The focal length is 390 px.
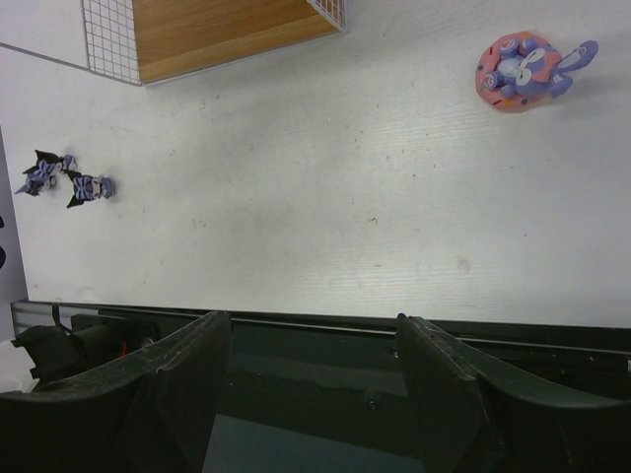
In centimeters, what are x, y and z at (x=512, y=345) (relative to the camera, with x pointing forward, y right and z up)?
(36.0, 18.6, -10.3)

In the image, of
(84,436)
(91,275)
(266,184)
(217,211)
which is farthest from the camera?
(91,275)

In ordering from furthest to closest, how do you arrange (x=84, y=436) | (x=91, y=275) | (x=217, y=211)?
(x=91, y=275)
(x=217, y=211)
(x=84, y=436)

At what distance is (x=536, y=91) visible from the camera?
0.294 meters

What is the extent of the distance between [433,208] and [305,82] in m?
0.194

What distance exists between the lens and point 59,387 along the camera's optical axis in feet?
0.137

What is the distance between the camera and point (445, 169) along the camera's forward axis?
0.371 metres

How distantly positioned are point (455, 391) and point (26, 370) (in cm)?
55.9

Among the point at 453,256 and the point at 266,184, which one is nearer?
the point at 453,256

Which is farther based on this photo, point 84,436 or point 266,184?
point 266,184

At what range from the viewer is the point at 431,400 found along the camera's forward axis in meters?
0.086

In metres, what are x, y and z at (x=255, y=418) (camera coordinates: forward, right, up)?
(0.515, -0.077, -0.244)

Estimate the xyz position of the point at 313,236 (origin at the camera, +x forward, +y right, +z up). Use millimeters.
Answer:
(444, 0, -2)

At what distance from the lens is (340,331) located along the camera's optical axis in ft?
1.457

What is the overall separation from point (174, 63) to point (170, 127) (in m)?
0.081

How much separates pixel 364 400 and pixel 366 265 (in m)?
0.158

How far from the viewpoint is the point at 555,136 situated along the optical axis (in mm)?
328

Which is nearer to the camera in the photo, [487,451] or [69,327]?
[487,451]

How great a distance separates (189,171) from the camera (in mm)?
511

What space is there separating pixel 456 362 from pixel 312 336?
1.289ft

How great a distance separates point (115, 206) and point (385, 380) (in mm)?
458

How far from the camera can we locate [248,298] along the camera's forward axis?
0.495 meters

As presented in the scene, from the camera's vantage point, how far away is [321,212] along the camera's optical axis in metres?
0.434
